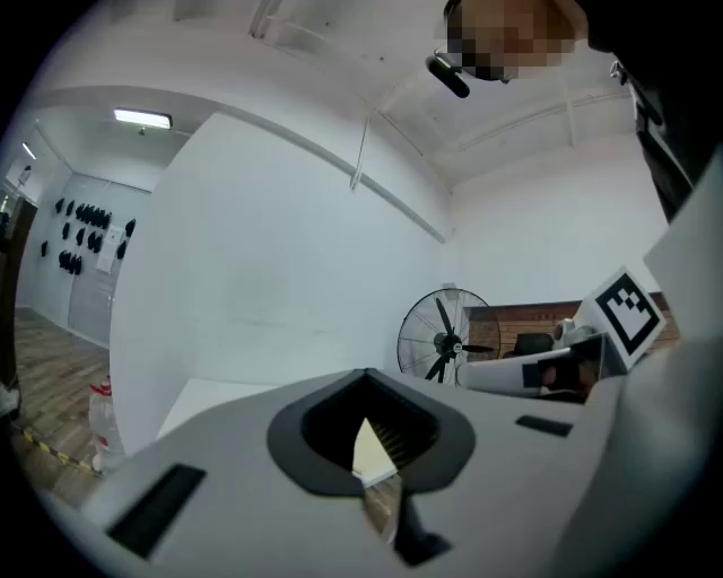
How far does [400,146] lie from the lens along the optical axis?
4.676 feet

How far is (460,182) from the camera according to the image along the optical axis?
6.225 ft

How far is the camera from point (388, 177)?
4.040ft

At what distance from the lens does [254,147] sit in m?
0.685

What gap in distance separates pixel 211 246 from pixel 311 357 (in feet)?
2.291

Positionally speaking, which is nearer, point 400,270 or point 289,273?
point 289,273

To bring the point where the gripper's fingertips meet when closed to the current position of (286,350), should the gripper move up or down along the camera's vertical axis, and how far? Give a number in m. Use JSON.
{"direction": "down", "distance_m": 0.234}

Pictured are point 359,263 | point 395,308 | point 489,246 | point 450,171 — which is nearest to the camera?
point 359,263

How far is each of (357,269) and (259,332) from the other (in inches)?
25.07

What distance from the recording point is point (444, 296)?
41.30 inches

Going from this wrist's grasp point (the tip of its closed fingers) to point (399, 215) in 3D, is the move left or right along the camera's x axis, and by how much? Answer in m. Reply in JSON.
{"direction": "right", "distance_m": 0.294}

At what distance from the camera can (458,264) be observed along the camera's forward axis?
1694mm

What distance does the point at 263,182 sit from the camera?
72.4 centimetres

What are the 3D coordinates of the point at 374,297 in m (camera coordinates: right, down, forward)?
(0.075, 0.048, 1.088)

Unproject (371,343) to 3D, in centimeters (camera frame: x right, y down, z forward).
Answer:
(5.1, 33.6, 103.4)

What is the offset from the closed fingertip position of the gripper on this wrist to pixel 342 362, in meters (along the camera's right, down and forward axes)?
(-0.120, 0.354, 0.793)

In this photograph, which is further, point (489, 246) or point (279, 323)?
point (489, 246)

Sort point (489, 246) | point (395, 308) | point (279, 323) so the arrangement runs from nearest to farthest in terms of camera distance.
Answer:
point (279, 323)
point (395, 308)
point (489, 246)

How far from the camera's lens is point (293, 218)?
0.812 meters

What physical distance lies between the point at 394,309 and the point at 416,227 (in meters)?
0.809

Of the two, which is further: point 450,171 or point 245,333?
point 450,171

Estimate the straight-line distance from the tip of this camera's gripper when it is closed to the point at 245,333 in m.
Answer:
0.760

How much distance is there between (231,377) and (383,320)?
0.904 metres

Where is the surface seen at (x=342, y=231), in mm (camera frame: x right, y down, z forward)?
(-120, -350, 986)

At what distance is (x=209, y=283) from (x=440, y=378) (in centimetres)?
133.9

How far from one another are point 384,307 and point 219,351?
94.8cm

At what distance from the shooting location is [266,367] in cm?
67.4
